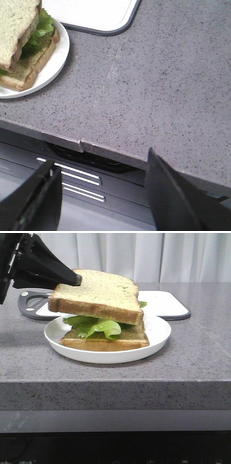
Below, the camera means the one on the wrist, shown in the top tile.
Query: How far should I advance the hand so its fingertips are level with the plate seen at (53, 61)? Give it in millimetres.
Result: 291
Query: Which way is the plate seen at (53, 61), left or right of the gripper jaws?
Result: left
